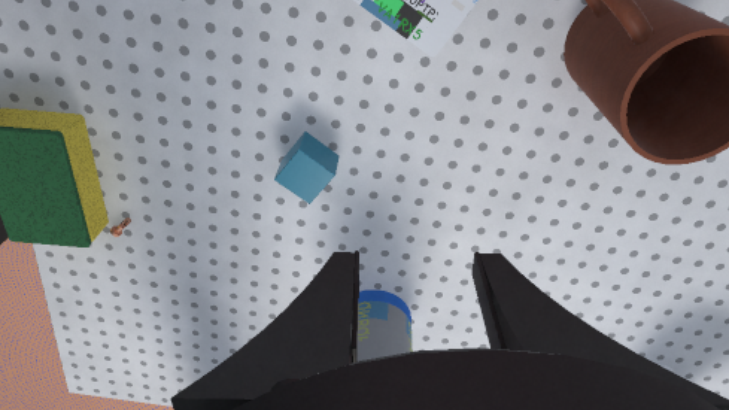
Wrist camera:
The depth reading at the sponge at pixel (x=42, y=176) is 15.3 in.
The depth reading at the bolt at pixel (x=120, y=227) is 17.6 in.
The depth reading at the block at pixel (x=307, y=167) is 15.0 in.
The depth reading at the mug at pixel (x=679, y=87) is 13.1 in.
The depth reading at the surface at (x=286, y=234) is 17.8 in.
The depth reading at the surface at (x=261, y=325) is 20.0 in.
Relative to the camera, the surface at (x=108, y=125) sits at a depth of 16.0 in.
